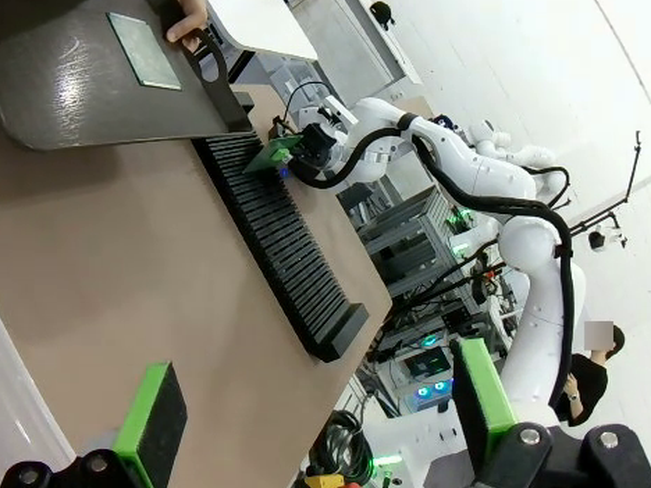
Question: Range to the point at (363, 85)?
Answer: About 13.1 feet

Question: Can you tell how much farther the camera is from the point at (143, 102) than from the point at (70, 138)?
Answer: About 0.4 feet

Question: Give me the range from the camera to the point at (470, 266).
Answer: About 9.1 feet

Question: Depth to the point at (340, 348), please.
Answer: About 2.7 feet

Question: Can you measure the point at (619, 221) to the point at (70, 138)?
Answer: About 14.5 feet

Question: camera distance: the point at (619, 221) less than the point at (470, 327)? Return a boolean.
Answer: False

